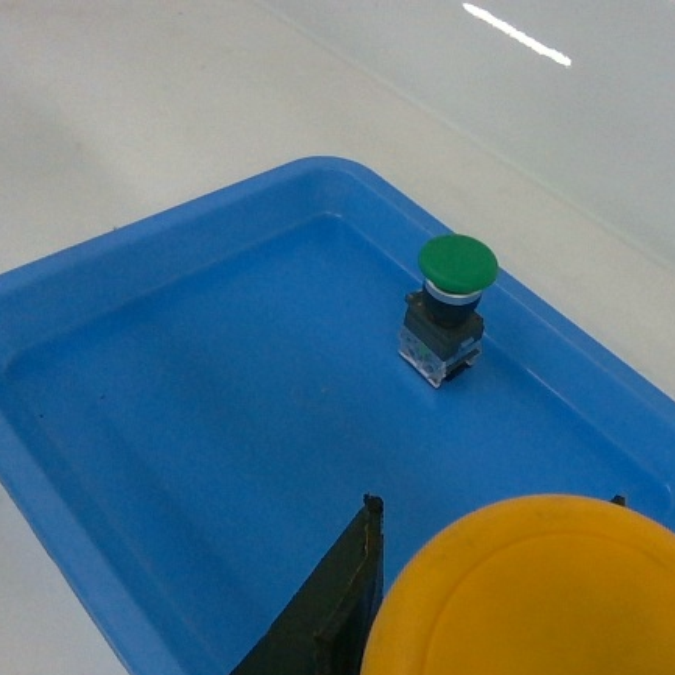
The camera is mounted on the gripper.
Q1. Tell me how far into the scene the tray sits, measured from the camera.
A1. 0.314 m

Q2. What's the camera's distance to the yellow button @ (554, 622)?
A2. 0.062 m

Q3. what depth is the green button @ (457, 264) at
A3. 0.292 m

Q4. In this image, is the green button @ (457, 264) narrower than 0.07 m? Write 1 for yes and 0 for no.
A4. 1

